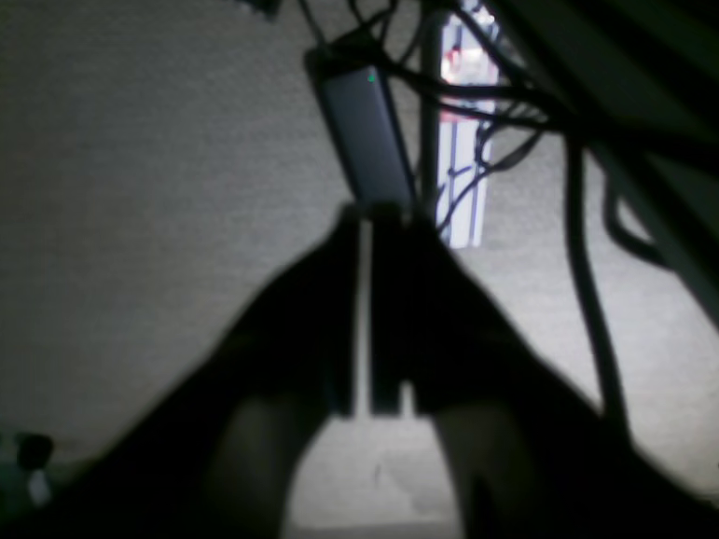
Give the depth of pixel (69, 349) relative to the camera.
about 91.7 cm
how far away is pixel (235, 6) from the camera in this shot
about 57.3 cm
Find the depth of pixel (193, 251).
about 78.4 cm
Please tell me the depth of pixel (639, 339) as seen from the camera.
about 99.8 cm
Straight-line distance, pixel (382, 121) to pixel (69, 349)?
about 69.1 cm
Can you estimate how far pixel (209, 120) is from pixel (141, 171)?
about 12.5 cm
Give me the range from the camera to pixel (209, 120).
about 65.6 cm
